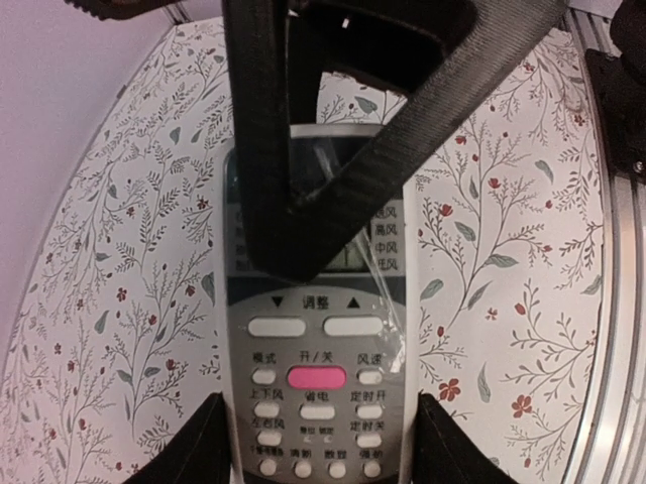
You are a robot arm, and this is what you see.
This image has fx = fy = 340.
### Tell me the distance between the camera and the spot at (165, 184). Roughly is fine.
about 39 cm

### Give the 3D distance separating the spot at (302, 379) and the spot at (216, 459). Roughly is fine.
about 3 cm

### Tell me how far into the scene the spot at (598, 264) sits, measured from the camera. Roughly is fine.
about 24 cm

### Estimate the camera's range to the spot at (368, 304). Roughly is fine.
about 8 cm

